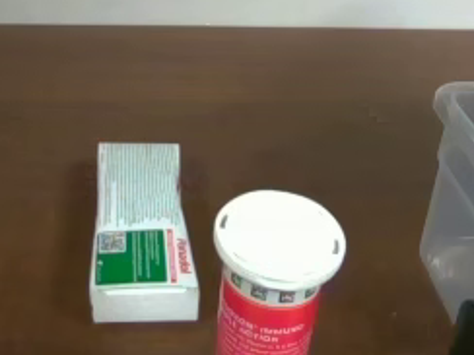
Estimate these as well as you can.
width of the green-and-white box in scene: 4.5 cm
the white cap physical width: 3.3 cm
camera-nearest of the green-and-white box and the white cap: The white cap
